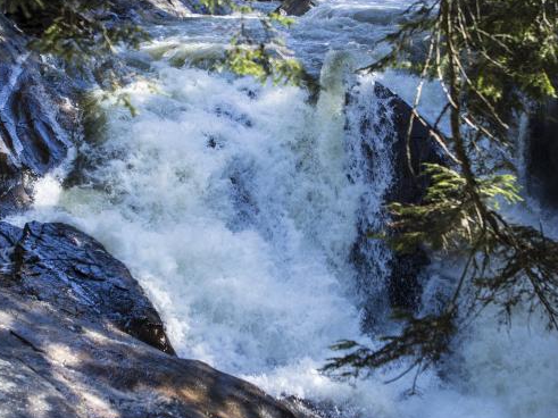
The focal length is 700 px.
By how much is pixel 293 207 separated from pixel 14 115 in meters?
4.33

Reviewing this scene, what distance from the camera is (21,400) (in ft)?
15.3

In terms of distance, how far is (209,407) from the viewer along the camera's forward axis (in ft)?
18.8

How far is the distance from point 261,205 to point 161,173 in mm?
1616

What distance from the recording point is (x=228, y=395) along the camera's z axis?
6063mm

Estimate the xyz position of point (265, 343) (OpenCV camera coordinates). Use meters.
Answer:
(-0.17, 1.84, 9.61)

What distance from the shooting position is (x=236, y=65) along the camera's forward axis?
3960 millimetres

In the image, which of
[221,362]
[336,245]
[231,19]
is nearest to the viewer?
[221,362]

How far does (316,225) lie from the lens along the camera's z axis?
11.5 metres

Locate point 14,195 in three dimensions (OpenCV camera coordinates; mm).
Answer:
(-3449, -158, 9905)

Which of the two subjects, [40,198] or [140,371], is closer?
[140,371]

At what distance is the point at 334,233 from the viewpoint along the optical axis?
447 inches

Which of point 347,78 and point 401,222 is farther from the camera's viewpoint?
point 347,78

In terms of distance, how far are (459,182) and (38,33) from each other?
37.7 feet

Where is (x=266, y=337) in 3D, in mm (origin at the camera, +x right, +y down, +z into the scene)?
(-157, 1777, 9675)

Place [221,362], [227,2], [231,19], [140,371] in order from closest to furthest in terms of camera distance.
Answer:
[227,2] → [140,371] → [221,362] → [231,19]

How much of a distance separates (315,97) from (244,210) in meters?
2.60

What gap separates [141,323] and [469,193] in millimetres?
5176

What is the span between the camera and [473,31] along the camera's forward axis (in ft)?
13.1

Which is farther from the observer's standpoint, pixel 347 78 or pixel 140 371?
pixel 347 78

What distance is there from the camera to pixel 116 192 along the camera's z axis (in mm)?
10790

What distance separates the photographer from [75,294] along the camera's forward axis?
7.70 m

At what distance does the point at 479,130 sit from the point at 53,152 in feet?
28.6
